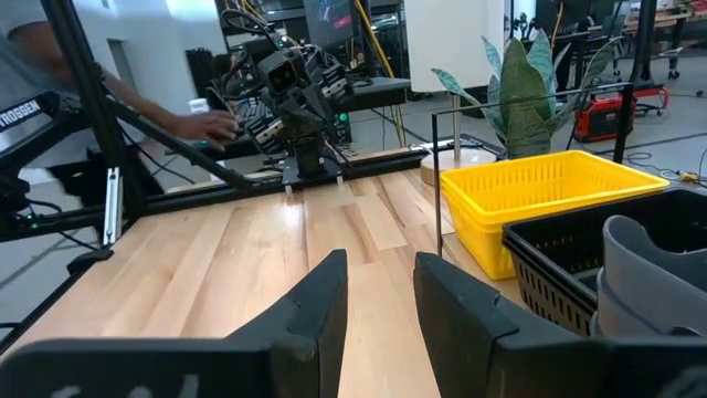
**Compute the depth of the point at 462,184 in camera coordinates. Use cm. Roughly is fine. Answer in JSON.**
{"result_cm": 37}

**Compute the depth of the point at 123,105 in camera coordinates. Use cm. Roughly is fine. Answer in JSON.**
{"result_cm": 63}

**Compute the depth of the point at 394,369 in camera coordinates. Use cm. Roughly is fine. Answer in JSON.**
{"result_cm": 29}

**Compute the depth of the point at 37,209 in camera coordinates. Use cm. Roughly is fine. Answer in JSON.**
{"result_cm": 71}

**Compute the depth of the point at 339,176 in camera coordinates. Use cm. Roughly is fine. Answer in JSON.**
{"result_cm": 74}

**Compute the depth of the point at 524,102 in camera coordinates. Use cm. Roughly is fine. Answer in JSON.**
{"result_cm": 37}

